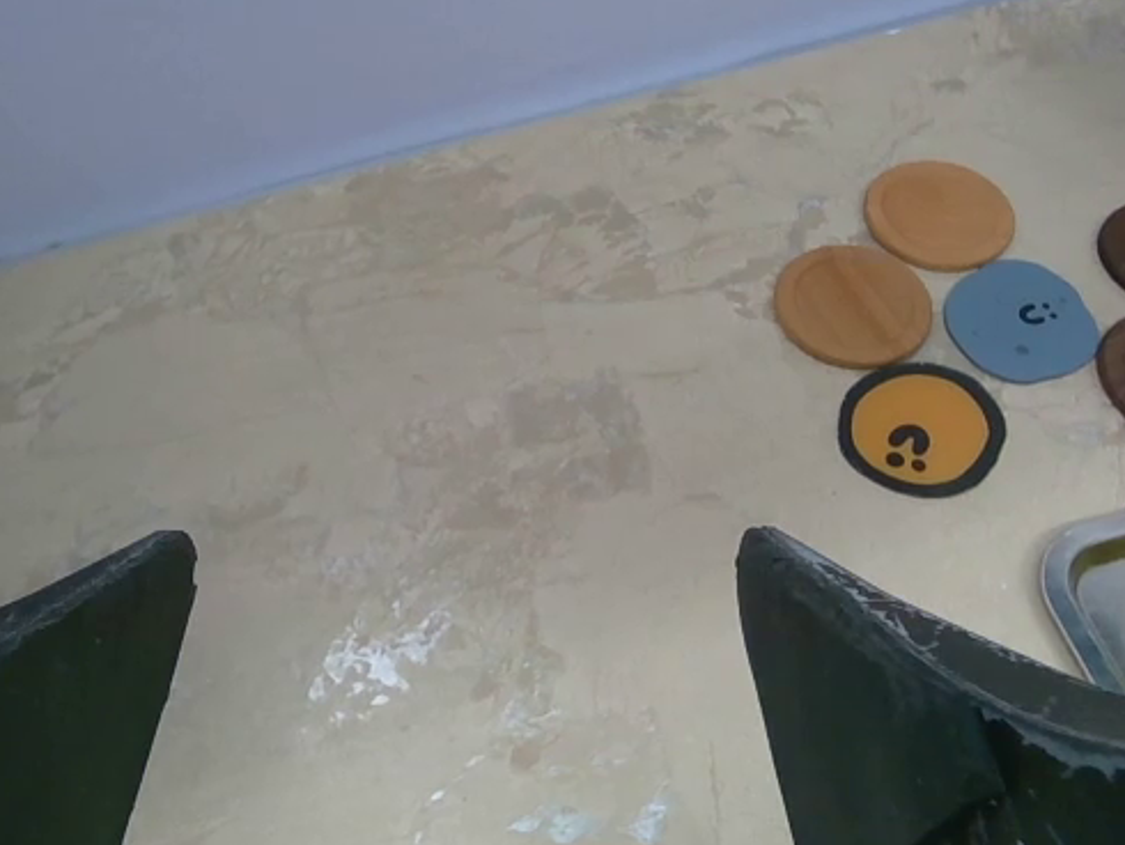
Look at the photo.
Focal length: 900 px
**Question:** If the camera stays put, does the orange-brown round wooden coaster at column 937, row 214 need to go right or left to end up horizontally centred?
A) left B) right
**Answer:** A)

**Question:** Is the orange-brown round wooden coaster at column 937, row 214 less broad than 13 centimetres?
A) Yes B) No
**Answer:** A)

**Question:** Hey, the place where the blue coaster at column 1018, row 318 is: how would the orange-brown round wooden coaster at column 937, row 214 have to move to get there, in the camera's left/right, up/down and forward/back?
A) 2.7 centimetres to the right, 6.9 centimetres up and 4.3 centimetres back B) 2.7 centimetres to the left, 6.9 centimetres up and 4.3 centimetres back C) 2.7 centimetres to the left, 6.9 centimetres down and 4.3 centimetres back D) 2.7 centimetres to the right, 6.9 centimetres down and 4.3 centimetres back
**Answer:** D)

